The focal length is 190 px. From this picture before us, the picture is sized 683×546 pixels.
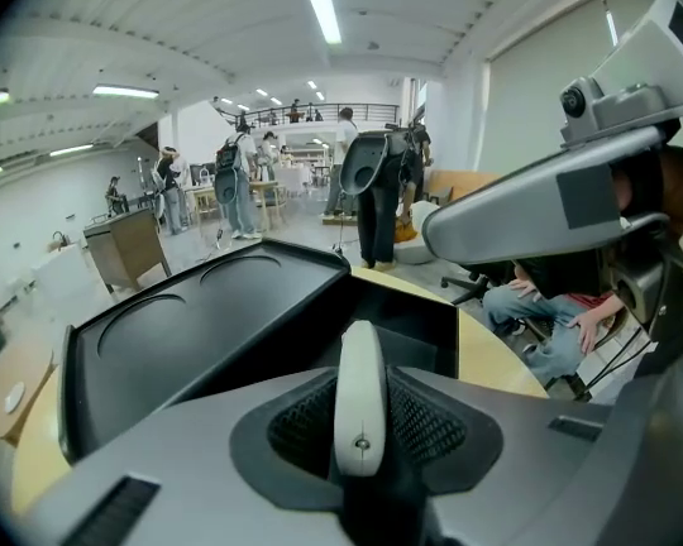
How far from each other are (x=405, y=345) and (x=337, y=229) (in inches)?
112.74

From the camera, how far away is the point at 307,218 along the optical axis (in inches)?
138.79

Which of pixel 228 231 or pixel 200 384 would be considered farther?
pixel 228 231

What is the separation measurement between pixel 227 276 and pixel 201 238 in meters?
3.424

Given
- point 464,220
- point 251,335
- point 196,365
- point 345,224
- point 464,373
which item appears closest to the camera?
point 464,220

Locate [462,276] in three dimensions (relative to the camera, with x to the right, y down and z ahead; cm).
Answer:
(119.1, 2.7, 167.6)

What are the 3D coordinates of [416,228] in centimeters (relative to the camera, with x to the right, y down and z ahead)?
(88.0, -53.8, 212.3)

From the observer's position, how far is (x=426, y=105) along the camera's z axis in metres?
3.403

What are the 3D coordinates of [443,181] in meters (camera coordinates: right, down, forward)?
(1.654, -1.544, 2.739)

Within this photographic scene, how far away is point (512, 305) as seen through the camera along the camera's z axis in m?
0.644

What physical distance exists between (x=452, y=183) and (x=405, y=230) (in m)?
1.373

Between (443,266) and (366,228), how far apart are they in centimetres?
97.2

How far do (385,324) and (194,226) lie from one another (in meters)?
4.493

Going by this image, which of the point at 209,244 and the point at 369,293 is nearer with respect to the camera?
the point at 369,293

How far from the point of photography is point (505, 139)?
155.0 centimetres

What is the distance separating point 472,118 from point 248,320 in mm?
3208

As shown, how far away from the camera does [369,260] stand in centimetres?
175.6

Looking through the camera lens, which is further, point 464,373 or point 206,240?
point 206,240

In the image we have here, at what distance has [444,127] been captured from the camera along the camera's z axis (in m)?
2.648

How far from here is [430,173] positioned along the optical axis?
10.901 feet

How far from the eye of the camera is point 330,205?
124.83 inches

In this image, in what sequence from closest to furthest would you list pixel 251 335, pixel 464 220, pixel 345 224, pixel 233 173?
pixel 464 220, pixel 251 335, pixel 233 173, pixel 345 224

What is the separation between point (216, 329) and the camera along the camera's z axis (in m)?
0.125
